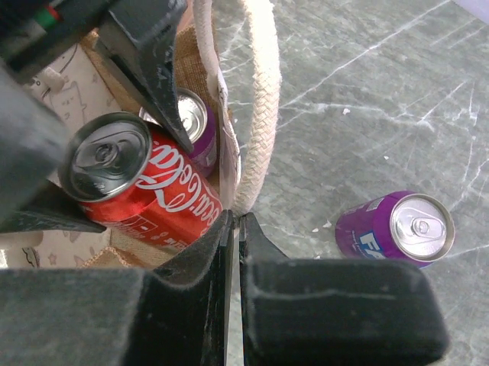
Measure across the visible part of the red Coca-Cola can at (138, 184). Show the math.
Real size ≈ 5.9 cm
Edges: (100, 223), (177, 145)
Size in pixels = sqrt((177 - 100)^2 + (223 - 145)^2) = 110 px
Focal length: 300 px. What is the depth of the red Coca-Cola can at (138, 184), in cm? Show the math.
Depth = focal length * real size / size in pixels = 300 * 5.9 / 110 = 16.1 cm
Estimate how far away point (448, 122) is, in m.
0.389
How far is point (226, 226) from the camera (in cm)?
11.7
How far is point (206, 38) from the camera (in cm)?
17.8
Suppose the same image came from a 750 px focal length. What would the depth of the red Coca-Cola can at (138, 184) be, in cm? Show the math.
Depth = focal length * real size / size in pixels = 750 * 5.9 / 110 = 40.2 cm
